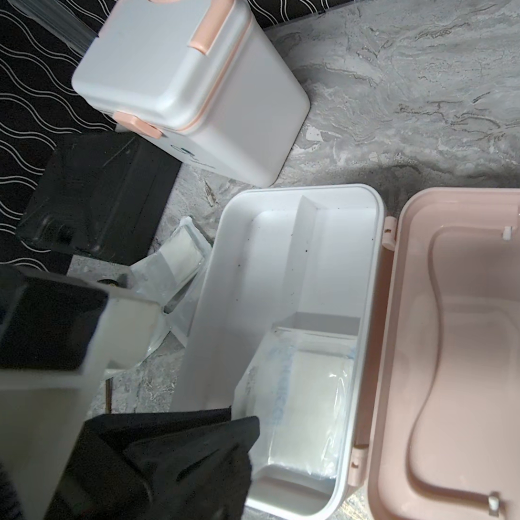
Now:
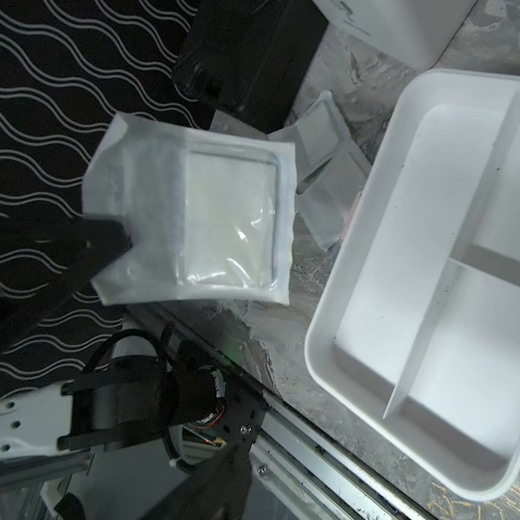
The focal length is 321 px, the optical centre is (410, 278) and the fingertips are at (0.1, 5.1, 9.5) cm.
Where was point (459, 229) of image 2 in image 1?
[278, 303]
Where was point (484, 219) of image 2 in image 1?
[301, 291]
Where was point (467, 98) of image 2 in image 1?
[275, 206]
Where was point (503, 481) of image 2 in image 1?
[333, 492]
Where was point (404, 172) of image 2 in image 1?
[241, 269]
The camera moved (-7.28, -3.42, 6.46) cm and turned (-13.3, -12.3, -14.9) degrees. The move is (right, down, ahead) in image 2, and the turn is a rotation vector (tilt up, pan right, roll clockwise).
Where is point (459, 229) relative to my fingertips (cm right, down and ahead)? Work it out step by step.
Match in image 1: (278, 303)
Lens distortion: small
With the camera's turn undone = (278, 303) rotated by (13.3, 12.3, 14.9) degrees = (359, 205)
Disparity in x = 359 - 459 = -100 px
Pixels from centre = 359 - 410 = -51 px
Depth = (focal length * move right - pixels from centre * move ahead) / disparity = (321 * (-7.28) - (-51) * 6.46) / (-100) = (-2336.88 - (-329.46)) / (-100) = -2007.42 / (-100) = 20.1 cm
Right of the camera ≈ 3.0 cm
Down from the camera ≈ -2.9 cm
Offset = (right, down, depth) - fingertips = (3.0, -2.9, 20.1) - (0.1, 5.1, 9.5) = (2.9, -8.0, 10.6) cm
Between the fingers? no
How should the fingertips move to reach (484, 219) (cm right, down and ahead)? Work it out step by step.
Match in image 1: (301, 291)
Lens distortion: small
With the camera's turn undone = (301, 291) rotated by (13.3, 12.3, 14.9) degrees = (381, 198)
Disparity in x = 381 - 484 = -103 px
Pixels from centre = 381 - 410 = -29 px
Depth = (focal length * move right - pixels from centre * move ahead) / disparity = (321 * (-7.28) - (-29) * 6.46) / (-103) = (-2336.88 - (-187.34)) / (-103) = -2149.54 / (-103) = 20.9 cm
Right of the camera ≈ 4.8 cm
Down from the camera ≈ -3.5 cm
Offset = (right, down, depth) - fingertips = (4.8, -3.5, 20.9) - (0.1, 5.1, 9.5) = (4.7, -8.6, 11.4) cm
Between the fingers? no
